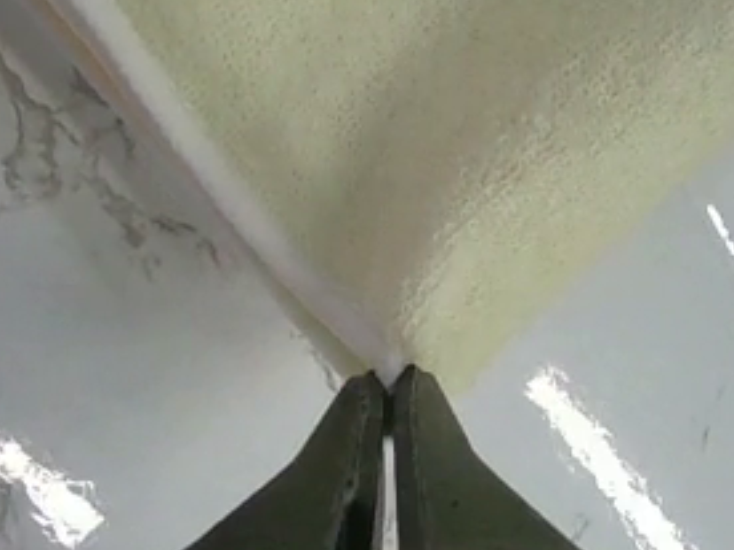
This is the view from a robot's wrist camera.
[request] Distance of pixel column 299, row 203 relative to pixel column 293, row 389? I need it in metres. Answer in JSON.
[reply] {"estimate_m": 0.049}
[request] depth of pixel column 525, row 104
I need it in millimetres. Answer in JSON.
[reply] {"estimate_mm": 149}
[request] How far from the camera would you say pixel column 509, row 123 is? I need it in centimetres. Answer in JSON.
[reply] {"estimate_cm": 14.8}
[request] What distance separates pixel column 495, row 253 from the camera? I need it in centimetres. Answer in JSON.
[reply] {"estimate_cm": 14.6}
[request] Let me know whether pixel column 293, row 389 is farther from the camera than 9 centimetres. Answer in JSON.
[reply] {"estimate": true}
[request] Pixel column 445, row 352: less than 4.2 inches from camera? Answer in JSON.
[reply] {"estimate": false}
